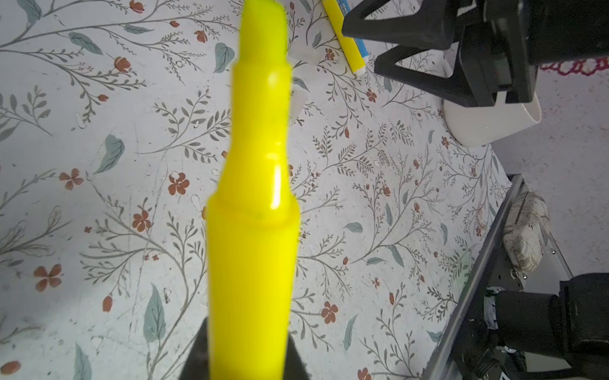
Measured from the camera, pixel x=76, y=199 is 15 centimetres away.
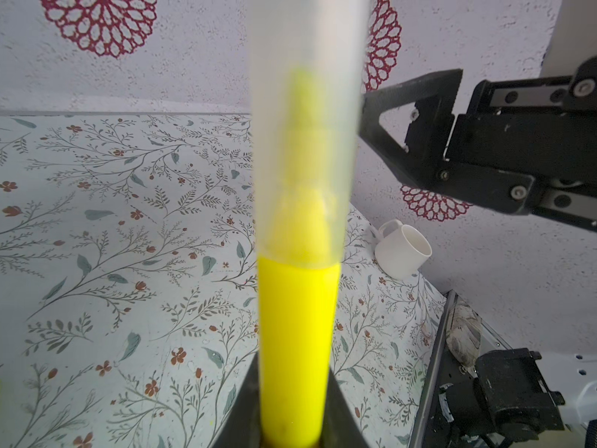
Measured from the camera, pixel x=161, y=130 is 50 centimetres away.
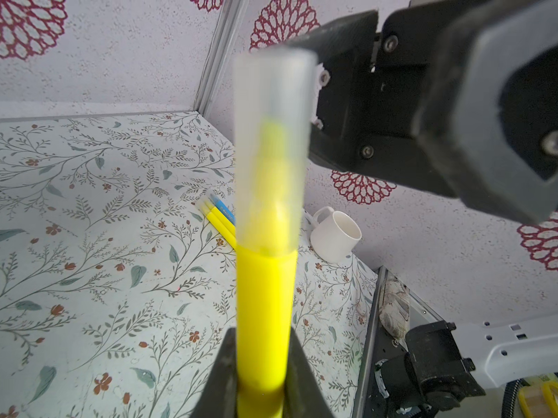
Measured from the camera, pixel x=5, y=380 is 20 centimetres away.
